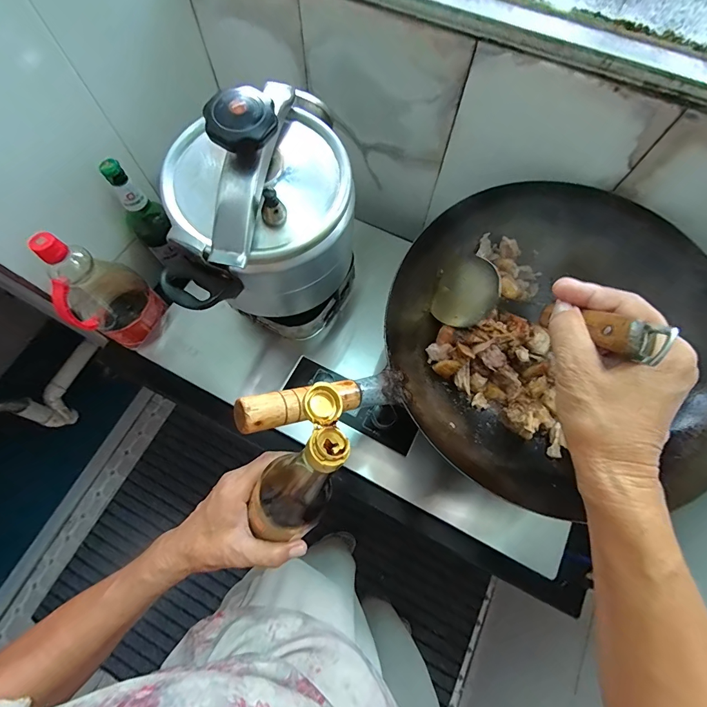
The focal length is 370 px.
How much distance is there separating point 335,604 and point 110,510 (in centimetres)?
113.4

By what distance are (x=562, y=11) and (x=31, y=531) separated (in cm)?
202.8

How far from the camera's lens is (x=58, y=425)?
1148 millimetres

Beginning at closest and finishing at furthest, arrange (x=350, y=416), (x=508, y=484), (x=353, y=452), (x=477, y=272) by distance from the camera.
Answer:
(x=508, y=484), (x=477, y=272), (x=350, y=416), (x=353, y=452)

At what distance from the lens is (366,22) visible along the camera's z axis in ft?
1.593

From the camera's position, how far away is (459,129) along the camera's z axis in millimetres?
562

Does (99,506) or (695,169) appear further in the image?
(99,506)

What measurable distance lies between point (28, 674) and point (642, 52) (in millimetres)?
853

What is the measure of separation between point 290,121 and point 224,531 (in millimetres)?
492

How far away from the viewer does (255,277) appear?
1.566ft

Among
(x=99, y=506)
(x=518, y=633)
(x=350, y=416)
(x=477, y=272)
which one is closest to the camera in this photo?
(x=477, y=272)

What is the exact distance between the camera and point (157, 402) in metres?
1.323

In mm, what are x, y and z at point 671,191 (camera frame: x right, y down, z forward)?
(414, -211, 481)

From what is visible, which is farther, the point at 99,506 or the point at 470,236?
the point at 99,506

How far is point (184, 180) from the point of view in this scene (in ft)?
1.473

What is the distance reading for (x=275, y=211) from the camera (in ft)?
1.342

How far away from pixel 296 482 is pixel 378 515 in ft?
3.458

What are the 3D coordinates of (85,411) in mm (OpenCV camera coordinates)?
(-904, 195, 1250)

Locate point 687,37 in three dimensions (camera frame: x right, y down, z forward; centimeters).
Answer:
(35.9, -34.0, 39.9)

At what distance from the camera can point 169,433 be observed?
1.323 metres

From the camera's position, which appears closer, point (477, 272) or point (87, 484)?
point (477, 272)

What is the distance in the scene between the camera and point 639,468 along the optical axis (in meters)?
0.209

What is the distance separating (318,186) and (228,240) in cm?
12.8
